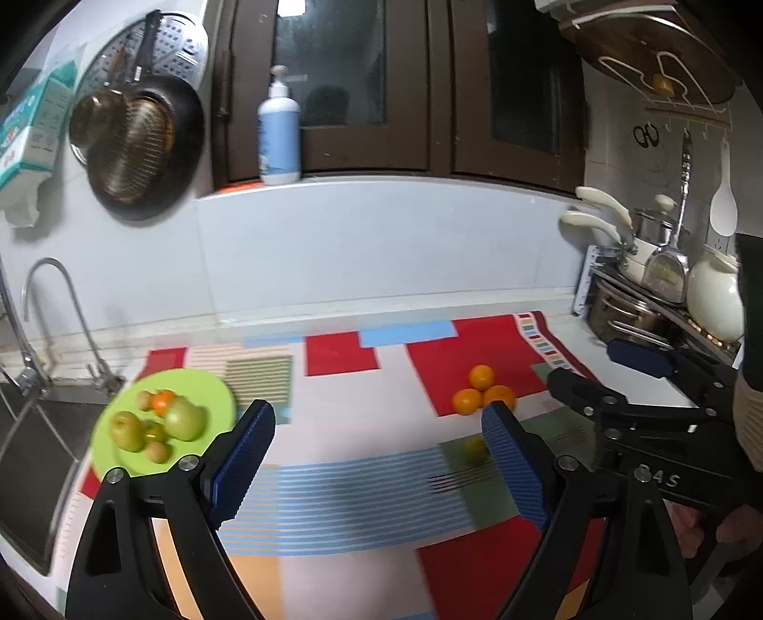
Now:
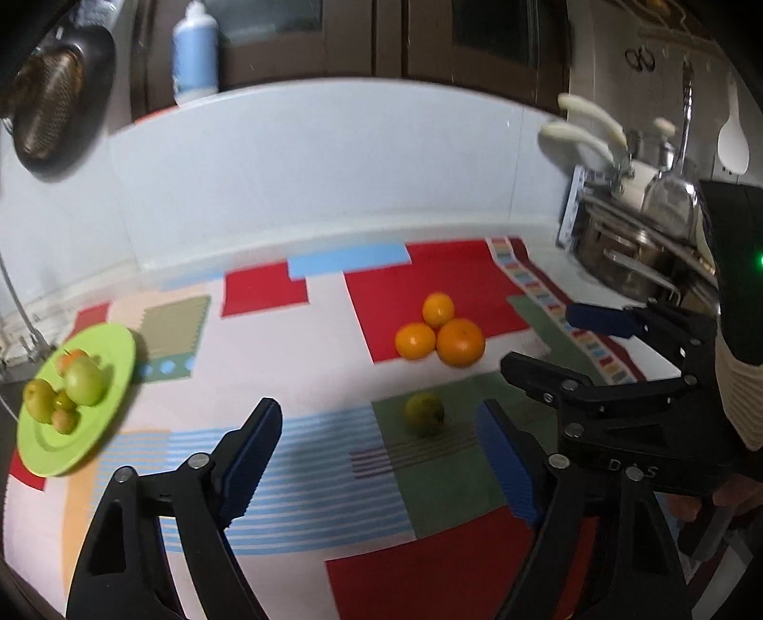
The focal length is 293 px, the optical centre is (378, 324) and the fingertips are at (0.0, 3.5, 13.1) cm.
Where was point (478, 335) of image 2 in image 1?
[511, 396]
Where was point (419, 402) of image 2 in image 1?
[472, 443]
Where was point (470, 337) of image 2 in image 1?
[507, 398]
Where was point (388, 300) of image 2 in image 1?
[442, 367]
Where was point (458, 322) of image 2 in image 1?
[498, 387]
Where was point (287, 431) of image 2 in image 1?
[377, 464]
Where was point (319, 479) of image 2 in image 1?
[405, 496]
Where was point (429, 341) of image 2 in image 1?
[477, 401]
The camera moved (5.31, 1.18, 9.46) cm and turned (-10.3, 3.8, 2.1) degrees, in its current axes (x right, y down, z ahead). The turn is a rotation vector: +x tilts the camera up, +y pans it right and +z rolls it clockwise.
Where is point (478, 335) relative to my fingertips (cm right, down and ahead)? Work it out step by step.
Match in image 1: (511, 396)
Lens distortion: too large to triangulate
Depth by eye ~ 23.4 cm
Right of the camera ~ 8.3 cm
Down from the camera ~ 1.0 cm
Offset = (right, down, depth) - fingertips = (8.3, 1.0, 23.4) - (0.0, 3.5, 13.1) = (8.3, -2.5, 10.3) cm
Between the fingers? no
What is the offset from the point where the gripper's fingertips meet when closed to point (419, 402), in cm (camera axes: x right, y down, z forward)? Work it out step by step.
Match in image 1: (472, 443)
Lens distortion: too large to triangulate
Depth by eye ~ 19.4 cm
Right of the camera ~ 2.8 cm
Down from the camera ~ 5.4 cm
Offset = (right, down, depth) - fingertips = (2.8, 5.4, 19.4) - (0.0, 3.5, 13.1) = (2.8, 1.9, 6.3) cm
Between the fingers? no
